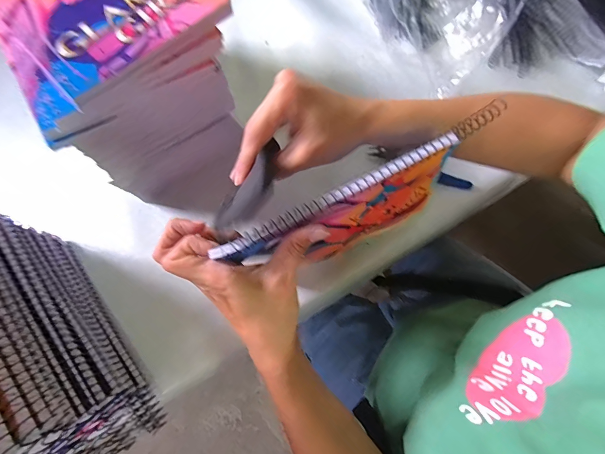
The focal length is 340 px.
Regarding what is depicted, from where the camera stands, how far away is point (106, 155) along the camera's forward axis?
12.40 inches

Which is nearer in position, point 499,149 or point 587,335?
point 587,335

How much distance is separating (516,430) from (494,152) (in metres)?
0.210

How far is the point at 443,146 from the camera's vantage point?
24.7cm

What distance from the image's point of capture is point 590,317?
0.226 meters

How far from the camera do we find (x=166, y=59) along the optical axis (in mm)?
270

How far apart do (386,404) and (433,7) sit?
1.690ft

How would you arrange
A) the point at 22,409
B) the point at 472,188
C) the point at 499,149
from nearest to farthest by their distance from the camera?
the point at 22,409 < the point at 499,149 < the point at 472,188

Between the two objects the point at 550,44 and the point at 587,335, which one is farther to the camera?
the point at 550,44

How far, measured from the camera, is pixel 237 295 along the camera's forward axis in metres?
0.232

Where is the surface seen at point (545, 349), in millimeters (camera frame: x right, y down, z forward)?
(178, 90, 246)

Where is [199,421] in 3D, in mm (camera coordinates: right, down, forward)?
(-305, 578, 999)

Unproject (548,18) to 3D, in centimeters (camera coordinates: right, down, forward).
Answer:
(33.3, -28.2, 45.5)

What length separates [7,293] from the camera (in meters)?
0.238

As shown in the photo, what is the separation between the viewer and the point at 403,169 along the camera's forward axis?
245 mm

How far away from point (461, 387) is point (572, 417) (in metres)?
0.081

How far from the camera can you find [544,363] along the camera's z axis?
24.4 centimetres

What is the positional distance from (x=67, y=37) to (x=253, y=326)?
0.860 feet

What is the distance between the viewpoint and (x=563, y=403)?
0.688 feet

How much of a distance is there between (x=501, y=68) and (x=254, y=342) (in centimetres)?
46.5

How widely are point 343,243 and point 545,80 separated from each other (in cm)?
36.4

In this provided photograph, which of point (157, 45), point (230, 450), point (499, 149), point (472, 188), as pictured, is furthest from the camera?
point (230, 450)
